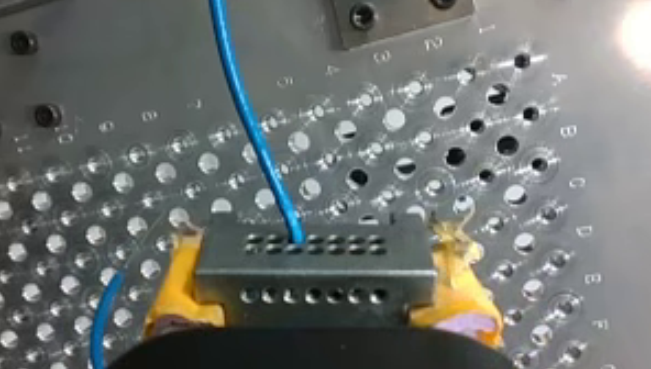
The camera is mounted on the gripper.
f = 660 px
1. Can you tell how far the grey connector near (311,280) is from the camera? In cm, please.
Around 12.0 cm.
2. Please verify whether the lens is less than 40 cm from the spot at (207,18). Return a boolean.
True
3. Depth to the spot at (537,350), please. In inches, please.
Around 11.4 in.
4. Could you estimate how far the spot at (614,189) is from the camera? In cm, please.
Around 27.3 cm.
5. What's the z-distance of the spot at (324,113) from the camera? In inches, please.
Around 11.2 in.
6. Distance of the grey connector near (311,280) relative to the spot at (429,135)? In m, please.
Around 0.172 m.
